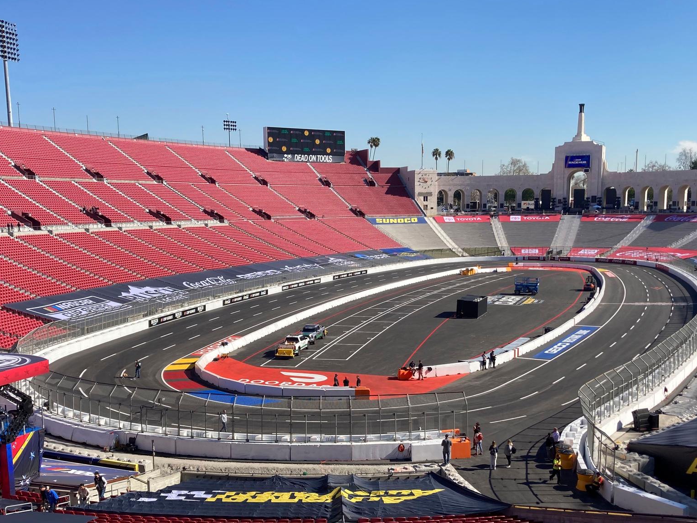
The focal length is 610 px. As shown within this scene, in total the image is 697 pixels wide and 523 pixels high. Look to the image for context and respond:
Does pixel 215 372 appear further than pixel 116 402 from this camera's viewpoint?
Yes

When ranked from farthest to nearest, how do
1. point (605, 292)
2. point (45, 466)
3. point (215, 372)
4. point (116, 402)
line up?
1. point (605, 292)
2. point (215, 372)
3. point (116, 402)
4. point (45, 466)

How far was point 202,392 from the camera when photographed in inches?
1268

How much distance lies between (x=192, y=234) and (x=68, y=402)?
4635 cm

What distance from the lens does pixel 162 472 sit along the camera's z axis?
22410mm

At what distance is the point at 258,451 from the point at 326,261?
53.8m

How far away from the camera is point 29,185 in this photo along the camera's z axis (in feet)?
213

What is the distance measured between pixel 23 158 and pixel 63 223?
14249mm

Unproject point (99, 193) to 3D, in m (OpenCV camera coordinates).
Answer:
(-29.33, -8.03, 71.20)

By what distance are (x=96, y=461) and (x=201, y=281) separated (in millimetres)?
36871

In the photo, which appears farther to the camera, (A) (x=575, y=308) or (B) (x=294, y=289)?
(B) (x=294, y=289)

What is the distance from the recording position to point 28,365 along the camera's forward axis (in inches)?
743

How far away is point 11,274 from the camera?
48.9 metres

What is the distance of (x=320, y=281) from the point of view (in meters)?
72.2

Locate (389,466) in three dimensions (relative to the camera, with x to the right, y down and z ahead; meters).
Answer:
(1.59, 7.98, 23.54)

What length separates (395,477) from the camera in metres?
21.9

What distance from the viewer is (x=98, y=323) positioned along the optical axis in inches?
1738

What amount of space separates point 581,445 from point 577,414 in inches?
204

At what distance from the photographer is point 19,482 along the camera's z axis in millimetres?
19340

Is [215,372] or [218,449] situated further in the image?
[215,372]

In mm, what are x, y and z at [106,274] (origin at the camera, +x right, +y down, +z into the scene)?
(-22062, 1174, 55250)

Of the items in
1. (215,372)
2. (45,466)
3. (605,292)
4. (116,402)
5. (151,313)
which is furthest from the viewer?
(605,292)

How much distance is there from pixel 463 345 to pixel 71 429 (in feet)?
84.1
